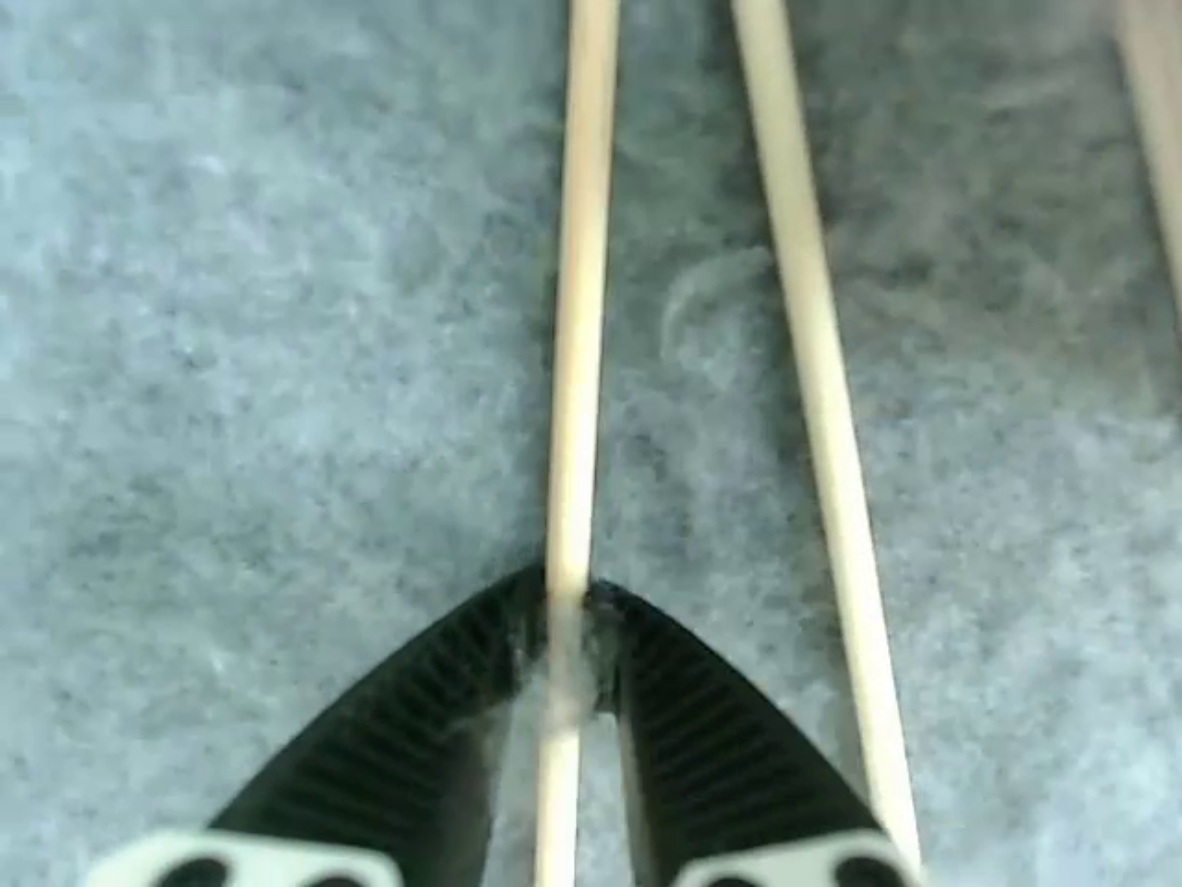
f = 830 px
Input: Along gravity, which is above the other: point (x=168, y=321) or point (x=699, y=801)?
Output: Point (x=699, y=801)
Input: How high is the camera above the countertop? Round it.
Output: 4 inches
